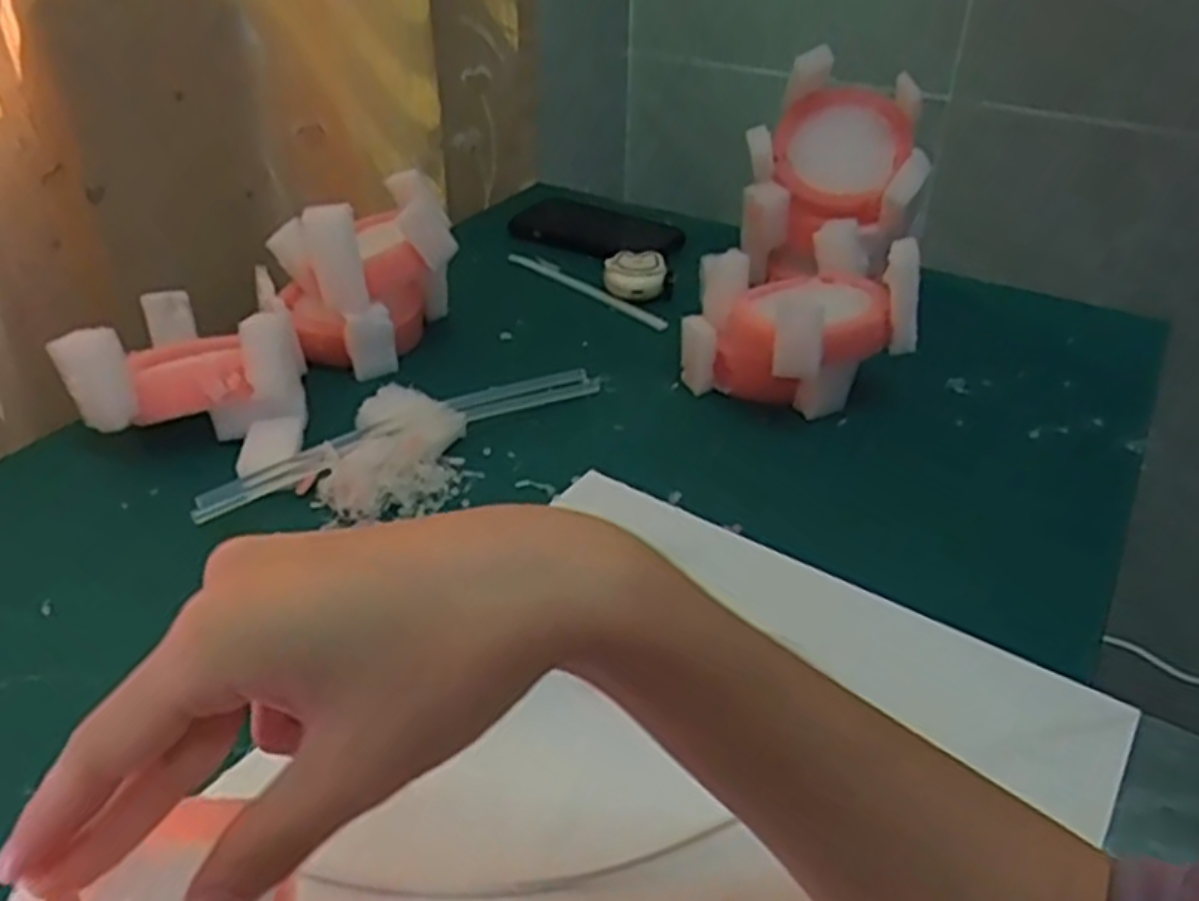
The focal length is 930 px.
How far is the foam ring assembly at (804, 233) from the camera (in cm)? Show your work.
Endpoints: (907, 72), (795, 408)
True size ≈ 25.2 cm
Size in the image = √((907 − 795)² + (408 − 72)²) = 354 px
Distance from the camera = focal length × true size / size in the image = 930 × 25.2 / 354 = 66.2 cm
